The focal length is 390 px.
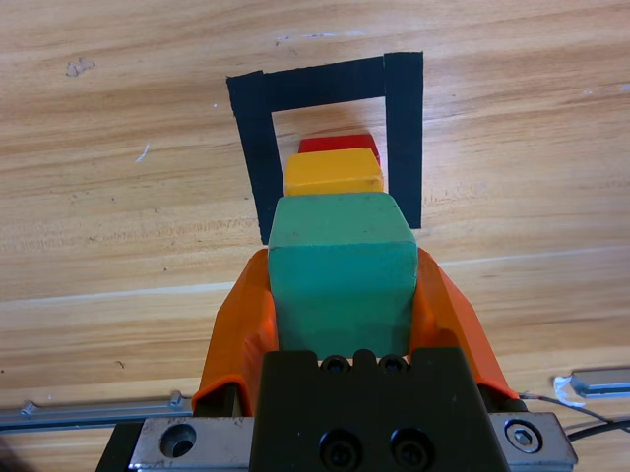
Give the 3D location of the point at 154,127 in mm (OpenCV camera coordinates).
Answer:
(-90, -63, 218)

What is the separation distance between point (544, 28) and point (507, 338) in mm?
208

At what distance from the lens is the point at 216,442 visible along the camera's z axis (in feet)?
0.239

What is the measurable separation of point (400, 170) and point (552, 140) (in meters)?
0.086

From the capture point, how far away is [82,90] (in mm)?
209

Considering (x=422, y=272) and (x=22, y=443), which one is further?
(x=22, y=443)

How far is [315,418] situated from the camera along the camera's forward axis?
67 mm

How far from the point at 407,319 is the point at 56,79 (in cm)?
21.9

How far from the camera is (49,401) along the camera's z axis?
0.339 m

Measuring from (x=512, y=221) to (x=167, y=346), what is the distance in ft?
0.867

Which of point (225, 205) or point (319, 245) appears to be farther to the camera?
point (225, 205)

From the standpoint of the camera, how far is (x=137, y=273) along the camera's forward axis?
0.880 ft

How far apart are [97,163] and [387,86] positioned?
17.3 centimetres

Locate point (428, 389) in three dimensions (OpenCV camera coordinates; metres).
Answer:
(0.021, 0.028, 0.072)

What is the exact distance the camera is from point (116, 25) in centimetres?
19.3

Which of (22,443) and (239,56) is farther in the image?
(22,443)

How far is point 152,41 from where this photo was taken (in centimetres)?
19.6

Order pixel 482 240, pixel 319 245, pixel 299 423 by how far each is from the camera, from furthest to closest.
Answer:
pixel 482 240, pixel 319 245, pixel 299 423

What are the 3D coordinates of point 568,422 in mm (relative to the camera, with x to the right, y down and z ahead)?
(223, 161, 336)

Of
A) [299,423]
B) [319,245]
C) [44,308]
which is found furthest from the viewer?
[44,308]

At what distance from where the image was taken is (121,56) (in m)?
0.200

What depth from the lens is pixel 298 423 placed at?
2.63 inches

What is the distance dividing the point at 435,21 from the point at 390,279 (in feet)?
0.477
